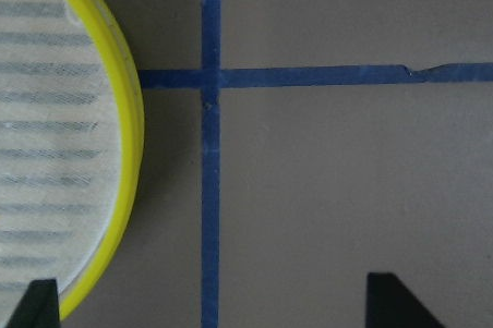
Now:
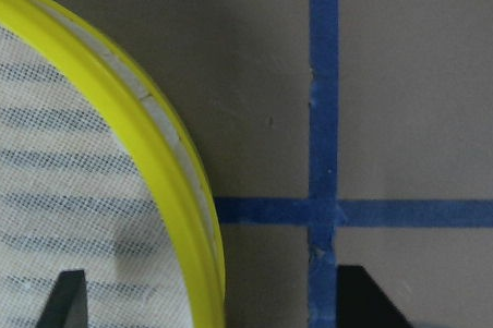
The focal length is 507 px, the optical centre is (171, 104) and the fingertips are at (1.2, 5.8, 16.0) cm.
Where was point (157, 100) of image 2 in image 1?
out of view
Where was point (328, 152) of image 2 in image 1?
[214, 36]
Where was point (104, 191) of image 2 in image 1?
[60, 58]
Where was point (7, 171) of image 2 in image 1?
out of view
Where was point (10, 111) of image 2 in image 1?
out of view
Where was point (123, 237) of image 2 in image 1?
[74, 89]
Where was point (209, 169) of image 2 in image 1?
[133, 49]
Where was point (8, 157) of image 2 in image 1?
out of view
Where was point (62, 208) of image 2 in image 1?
[31, 71]
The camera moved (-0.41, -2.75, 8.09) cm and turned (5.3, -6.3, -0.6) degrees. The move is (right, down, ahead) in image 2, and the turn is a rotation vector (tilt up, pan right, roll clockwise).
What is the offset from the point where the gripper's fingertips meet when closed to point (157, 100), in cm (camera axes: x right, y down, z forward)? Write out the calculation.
Same point in image 1: out of view, so can't triangulate
Depth ≈ 15.9 cm
Right of the camera = (x − centre x) × depth / focal length = (157 − 171) × 15.9 / 507 = -0.4 cm
Down from the camera = (y − centre y) × depth / focal length = (100 − 104) × 15.9 / 507 = -0.1 cm
From the fingertips = (right, down, depth) − fingertips = (-0.4, -0.1, 15.9) − (1.2, 5.8, 16.0) = (-1.6, -5.9, -0.1) cm
Between the fingers? no
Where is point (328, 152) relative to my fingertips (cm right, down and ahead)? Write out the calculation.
Same point in image 1: (214, 36)
Lens distortion: small
Without the rotation = (214, 36) rotated by (-5.3, 6.3, 0.6) degrees = (271, 83)
Disparity in y = 83 − 152 = -69 px
Pixels from centre = 83 − 104 = -21 px
Depth = (focal length × move down − pixels from centre × move ahead) / disparity = (507 × (-2.75) − (-21) × 8.09) / (-69) = (-1394.25 − (-169.89)) / (-69) = -1224.36 / (-69) = 17.7 cm
Right of the camera = (x − centre x) × depth / focal length = (328 − 171) × 17.7 / 507 = 5.5 cm
Down from the camera = (y − centre y) × depth / focal length = (152 − 104) × 17.7 / 507 = 1.7 cm
From the fingertips = (right, down, depth) − fingertips = (5.5, 1.7, 17.7) − (1.2, 5.8, 16.0) = (4.3, -4.1, 1.7) cm
Between the fingers? no
